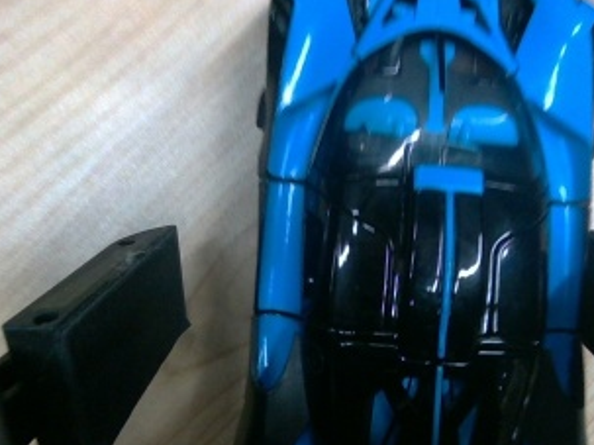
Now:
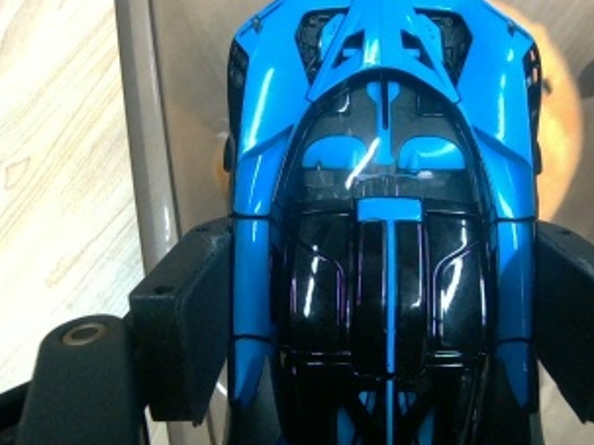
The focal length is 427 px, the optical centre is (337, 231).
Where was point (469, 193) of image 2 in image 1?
moved
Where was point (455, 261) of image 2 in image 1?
moved
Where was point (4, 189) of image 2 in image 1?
out of view
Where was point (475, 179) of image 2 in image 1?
moved
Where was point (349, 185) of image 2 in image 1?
moved
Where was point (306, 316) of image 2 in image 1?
moved
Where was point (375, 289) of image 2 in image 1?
moved
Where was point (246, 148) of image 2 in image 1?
moved
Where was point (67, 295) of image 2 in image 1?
out of view
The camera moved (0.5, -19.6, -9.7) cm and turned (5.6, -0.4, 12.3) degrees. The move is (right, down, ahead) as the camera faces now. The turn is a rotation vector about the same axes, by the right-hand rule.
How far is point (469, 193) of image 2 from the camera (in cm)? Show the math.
In image 1: it moved, so can't triangulate
Depth by eye ≈ 8.4 cm
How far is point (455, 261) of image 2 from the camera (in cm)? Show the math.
In image 1: it moved, so can't triangulate
Depth by eye ≈ 8.2 cm
